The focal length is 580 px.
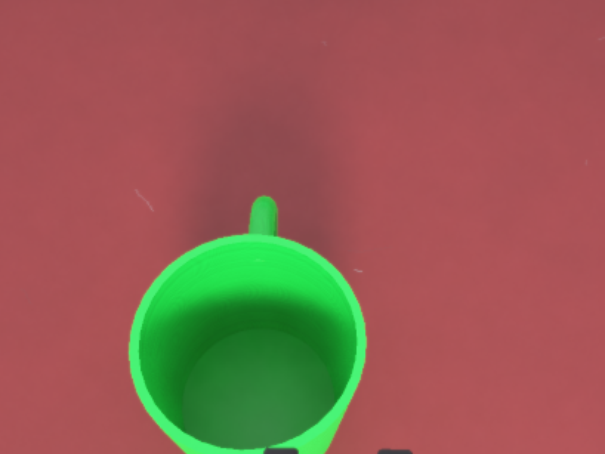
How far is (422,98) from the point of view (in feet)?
1.22

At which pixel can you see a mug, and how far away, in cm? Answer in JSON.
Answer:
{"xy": [249, 349], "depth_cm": 28.4}

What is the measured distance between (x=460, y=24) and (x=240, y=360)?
0.920ft

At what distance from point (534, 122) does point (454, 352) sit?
0.549 feet

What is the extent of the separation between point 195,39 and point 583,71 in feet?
0.86

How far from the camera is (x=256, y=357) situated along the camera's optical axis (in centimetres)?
28.2

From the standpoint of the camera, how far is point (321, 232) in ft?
1.06

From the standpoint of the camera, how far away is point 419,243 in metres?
0.32

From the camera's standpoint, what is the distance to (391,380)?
11.11 inches

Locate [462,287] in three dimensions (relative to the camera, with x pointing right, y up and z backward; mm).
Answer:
(86, -33, -308)

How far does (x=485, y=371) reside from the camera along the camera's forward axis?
28.6 cm

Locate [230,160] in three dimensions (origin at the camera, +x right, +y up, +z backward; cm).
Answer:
(-4.2, 3.9, -34.4)

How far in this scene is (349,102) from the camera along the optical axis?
36.9 cm

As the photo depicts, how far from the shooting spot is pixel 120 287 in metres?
0.30
